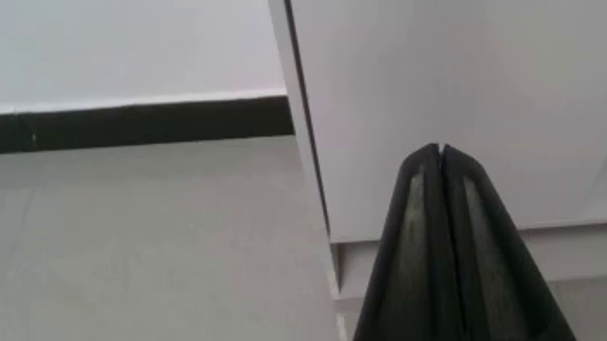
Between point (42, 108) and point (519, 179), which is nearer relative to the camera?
point (519, 179)

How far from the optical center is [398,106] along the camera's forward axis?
337mm

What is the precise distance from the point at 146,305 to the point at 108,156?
194 mm

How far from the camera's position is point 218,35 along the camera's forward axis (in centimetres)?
57.5

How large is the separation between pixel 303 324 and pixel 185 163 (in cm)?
23.5

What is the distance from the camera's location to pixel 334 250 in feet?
1.61

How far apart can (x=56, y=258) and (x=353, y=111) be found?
0.41 m

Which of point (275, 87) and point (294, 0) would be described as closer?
point (294, 0)

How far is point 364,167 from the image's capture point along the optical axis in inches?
14.96

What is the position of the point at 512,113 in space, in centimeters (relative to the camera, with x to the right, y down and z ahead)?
(13.0, -3.6, 34.2)

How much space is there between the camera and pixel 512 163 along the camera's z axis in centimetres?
38.0

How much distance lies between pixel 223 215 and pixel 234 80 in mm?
143

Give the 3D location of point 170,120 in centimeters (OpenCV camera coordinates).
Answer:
(-14.4, -5.5, 65.2)

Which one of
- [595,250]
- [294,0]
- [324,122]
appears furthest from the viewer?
[595,250]

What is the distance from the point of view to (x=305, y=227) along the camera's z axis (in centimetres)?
60.1

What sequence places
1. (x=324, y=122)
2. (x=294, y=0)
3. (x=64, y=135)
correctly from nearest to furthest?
1. (x=294, y=0)
2. (x=324, y=122)
3. (x=64, y=135)

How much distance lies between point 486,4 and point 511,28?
0.02 meters

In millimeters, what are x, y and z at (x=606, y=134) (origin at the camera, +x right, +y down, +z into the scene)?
(203, -25, 357)

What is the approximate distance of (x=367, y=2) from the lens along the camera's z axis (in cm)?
28.1

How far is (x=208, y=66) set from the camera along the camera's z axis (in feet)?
1.99

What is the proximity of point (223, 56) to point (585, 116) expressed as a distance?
14.56 inches

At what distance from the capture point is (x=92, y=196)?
650 millimetres

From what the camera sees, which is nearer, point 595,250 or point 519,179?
point 519,179
